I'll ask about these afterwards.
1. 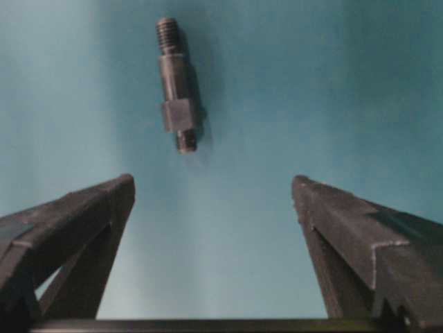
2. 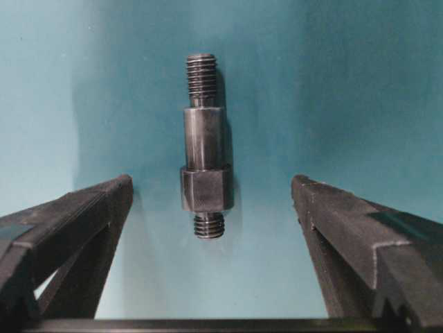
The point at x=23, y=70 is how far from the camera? ~160 millimeters
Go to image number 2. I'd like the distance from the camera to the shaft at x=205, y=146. ~156 millimeters
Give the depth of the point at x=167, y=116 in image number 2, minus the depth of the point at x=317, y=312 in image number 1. -92 millimeters
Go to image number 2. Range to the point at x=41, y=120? ~165 millimeters
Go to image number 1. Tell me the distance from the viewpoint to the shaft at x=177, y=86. ~220 millimeters
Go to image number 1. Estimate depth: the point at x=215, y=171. ~241 millimeters
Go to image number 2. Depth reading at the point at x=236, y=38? ~161 millimeters
